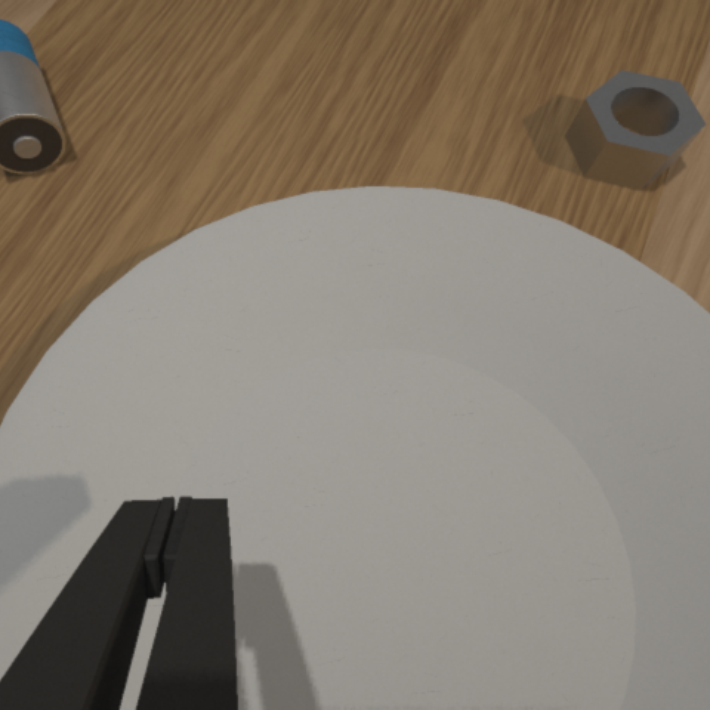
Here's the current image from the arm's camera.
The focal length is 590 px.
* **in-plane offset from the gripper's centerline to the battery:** Left 6.7 cm; up 8.8 cm
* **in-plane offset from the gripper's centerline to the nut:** Right 14.5 cm; up 8.3 cm
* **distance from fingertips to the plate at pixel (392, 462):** 7.3 cm
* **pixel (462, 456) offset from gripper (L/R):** Right 7.0 cm
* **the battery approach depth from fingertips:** 11.2 cm
